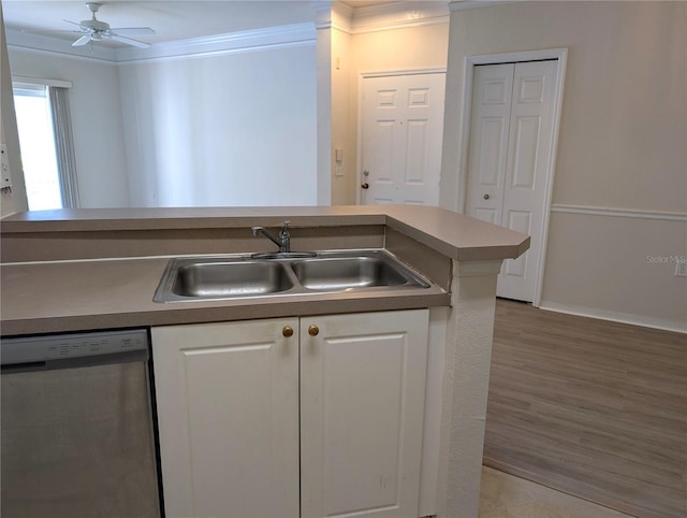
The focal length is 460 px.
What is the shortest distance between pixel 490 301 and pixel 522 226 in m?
2.78

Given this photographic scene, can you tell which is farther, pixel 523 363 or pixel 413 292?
pixel 523 363

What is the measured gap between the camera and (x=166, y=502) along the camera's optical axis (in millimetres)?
1436

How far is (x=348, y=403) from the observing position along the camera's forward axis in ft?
4.89

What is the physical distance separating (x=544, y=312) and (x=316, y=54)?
3.35 m

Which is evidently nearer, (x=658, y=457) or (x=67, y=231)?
(x=67, y=231)

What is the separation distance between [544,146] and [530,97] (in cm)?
42

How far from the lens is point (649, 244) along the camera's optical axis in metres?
3.47

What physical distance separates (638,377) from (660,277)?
1.07 meters

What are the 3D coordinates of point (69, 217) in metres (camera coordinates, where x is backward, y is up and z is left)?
(-1.78, 0.16, 1.05)

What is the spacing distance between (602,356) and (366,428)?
2.25 meters

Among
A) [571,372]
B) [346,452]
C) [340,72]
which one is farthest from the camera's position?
[340,72]

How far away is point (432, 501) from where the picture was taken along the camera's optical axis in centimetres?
163

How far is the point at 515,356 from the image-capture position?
3.06 metres

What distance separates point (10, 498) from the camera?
4.21ft

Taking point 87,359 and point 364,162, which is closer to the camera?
point 87,359

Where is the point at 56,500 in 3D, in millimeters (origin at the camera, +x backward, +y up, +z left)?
(-1325, -687, 819)

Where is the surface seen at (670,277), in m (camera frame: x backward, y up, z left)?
(-3.44, -0.14, -2.42)

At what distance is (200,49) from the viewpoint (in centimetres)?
591

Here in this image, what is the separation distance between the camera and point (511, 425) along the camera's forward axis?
2.32m

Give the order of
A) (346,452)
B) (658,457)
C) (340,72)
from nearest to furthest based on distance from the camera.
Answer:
(346,452) → (658,457) → (340,72)

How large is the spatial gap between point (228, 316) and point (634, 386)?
2500 mm

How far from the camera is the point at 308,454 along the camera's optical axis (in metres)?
1.50
